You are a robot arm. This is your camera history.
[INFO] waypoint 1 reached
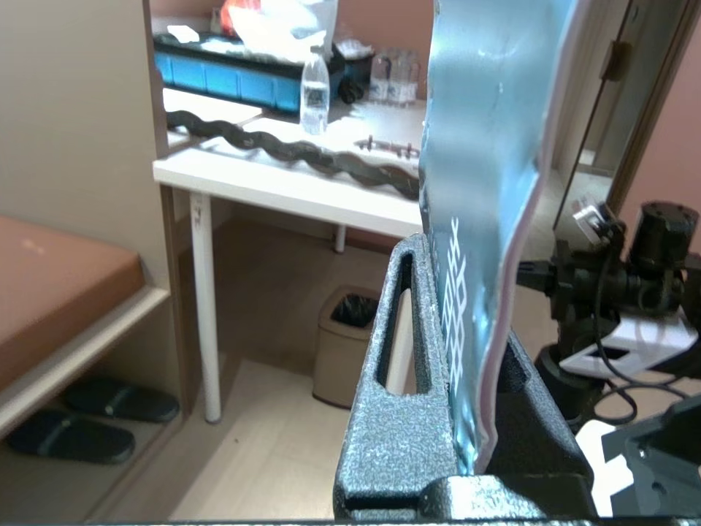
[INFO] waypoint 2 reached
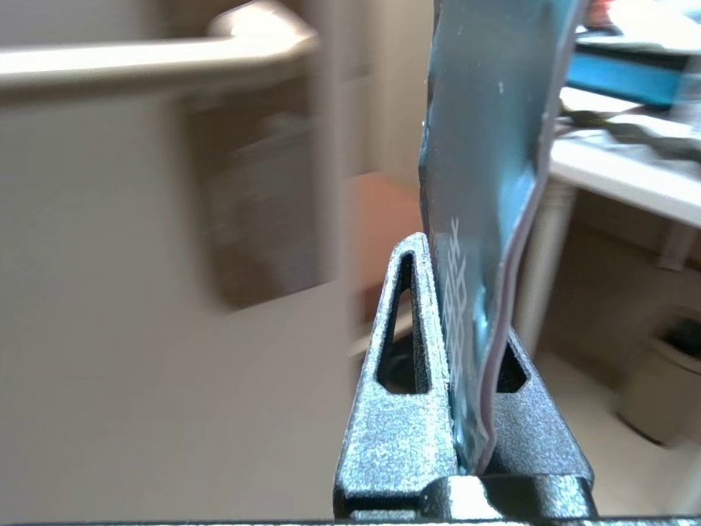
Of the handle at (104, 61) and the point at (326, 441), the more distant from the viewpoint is the point at (326, 441).
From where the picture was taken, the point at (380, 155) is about 130.6 cm away.
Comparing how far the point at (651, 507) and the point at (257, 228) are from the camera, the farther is the point at (651, 507).
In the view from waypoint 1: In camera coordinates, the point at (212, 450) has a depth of 122.7 cm.
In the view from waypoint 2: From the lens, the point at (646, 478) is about 107.9 cm away.
